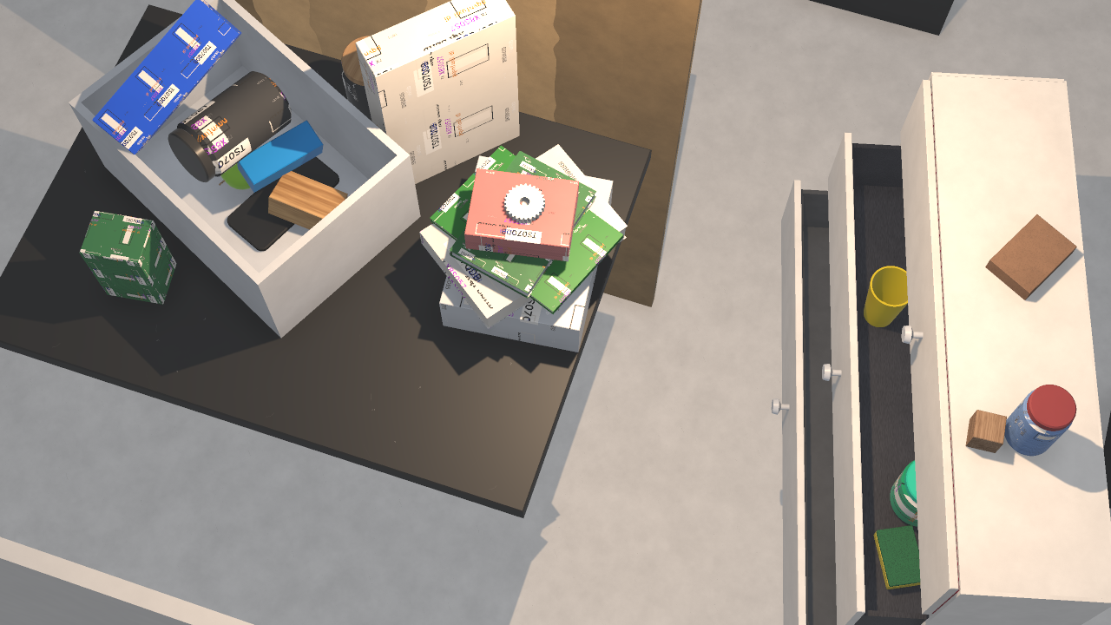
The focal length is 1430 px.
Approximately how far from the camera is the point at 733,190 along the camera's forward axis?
120.36 inches

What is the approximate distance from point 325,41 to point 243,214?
1.738ft

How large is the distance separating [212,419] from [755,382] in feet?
3.558

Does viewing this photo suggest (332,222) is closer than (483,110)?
Yes

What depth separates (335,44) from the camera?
7.948ft

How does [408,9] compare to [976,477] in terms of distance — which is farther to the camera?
[408,9]

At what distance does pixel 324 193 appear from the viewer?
1.980 meters

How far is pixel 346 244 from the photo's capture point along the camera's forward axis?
1.899 m

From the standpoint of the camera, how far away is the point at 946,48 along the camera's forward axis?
3207 mm

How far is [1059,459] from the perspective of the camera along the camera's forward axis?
194.7 centimetres

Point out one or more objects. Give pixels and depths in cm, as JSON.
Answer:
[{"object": "block", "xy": [280, 156], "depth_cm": 194.9}, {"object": "box", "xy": [444, 82], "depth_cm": 185.5}]

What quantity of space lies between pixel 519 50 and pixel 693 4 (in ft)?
1.154

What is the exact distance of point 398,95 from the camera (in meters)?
1.827

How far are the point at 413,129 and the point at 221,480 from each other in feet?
3.753

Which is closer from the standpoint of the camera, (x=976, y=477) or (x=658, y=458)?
(x=976, y=477)

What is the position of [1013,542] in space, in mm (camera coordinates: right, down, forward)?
(606, 304, 1900)

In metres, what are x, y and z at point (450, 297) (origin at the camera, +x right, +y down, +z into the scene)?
(-0.139, -0.020, 1.884)

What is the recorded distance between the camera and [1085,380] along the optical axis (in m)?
1.994
